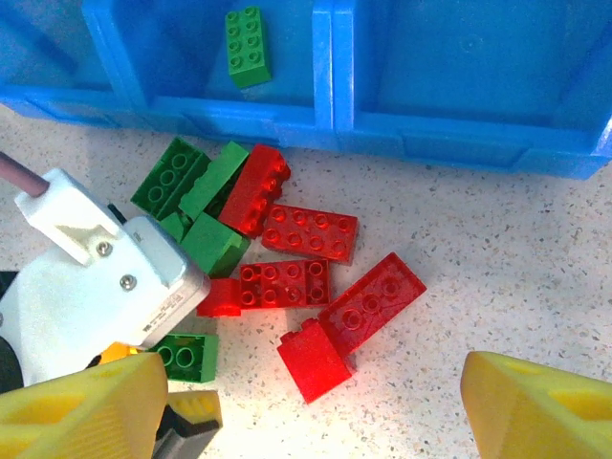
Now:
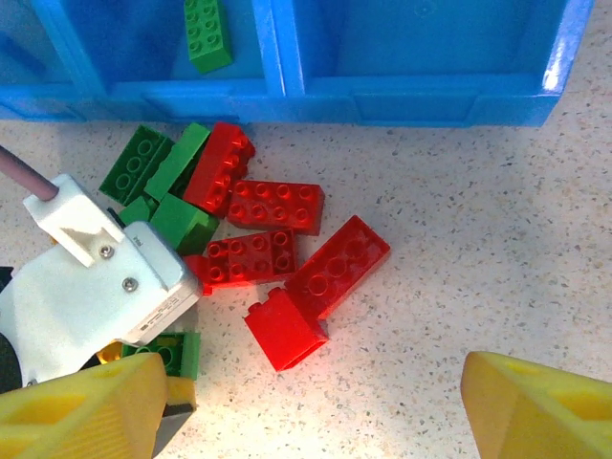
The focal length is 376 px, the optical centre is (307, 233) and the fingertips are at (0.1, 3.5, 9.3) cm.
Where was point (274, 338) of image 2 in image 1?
[305, 368]
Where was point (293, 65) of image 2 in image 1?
[345, 101]
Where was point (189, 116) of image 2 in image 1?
[228, 134]
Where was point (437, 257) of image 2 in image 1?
[469, 299]
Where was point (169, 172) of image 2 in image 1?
[205, 190]
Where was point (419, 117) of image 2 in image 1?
[464, 159]
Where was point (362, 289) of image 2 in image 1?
[393, 324]
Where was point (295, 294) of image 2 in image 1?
[328, 326]
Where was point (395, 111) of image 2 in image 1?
[441, 151]
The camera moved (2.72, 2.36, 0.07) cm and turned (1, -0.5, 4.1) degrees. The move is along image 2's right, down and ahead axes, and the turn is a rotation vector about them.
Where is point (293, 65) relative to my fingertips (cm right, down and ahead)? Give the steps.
Match in image 1: (345, 101)
Lens distortion: small
Without the rotation = (345, 101) rotated by (-1, 0.5, -4.1) degrees = (339, 106)
Shift in x = 339 - 293 = 46 px
Pixels from centre = 339 - 307 = 32 px
Depth = (focal length · move right - pixels from centre · move ahead) / shift = (376 · 2.72 - 32 · 0.07) / 46 = (1022.72 - 2.24) / 46 = 1020.48 / 46 = 22.2 cm
Right of the camera = (x - centre x) · depth / focal length = (293 - 307) · 22.2 / 376 = -0.8 cm
Down from the camera = (y - centre y) · depth / focal length = (65 - 233) · 22.2 / 376 = -9.9 cm
From the fingertips = (right, down, depth) - fingertips = (-0.8, -9.9, 22.2) - (0.1, 3.5, 9.3) = (-0.9, -13.4, 12.9) cm
Between the fingers? no
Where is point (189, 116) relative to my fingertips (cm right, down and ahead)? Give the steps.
Match in image 1: (228, 134)
Lens distortion: small
Without the rotation = (228, 134) rotated by (-1, 0.5, -4.1) degrees = (225, 147)
Shift in x = 225 - 189 = 36 px
Pixels from centre = 225 - 307 = -82 px
Depth = (focal length · move right - pixels from centre · move ahead) / shift = (376 · 2.72 - (-82) · 0.07) / 36 = (1022.72 - (-5.74)) / 36 = 1028.46 / 36 = 28.6 cm
Right of the camera = (x - centre x) · depth / focal length = (189 - 307) · 28.6 / 376 = -9.0 cm
Down from the camera = (y - centre y) · depth / focal length = (116 - 233) · 28.6 / 376 = -8.9 cm
From the fingertips = (right, down, depth) - fingertips = (-9.0, -8.9, 28.6) - (0.1, 3.5, 9.3) = (-9.1, -12.4, 19.3) cm
Between the fingers? no
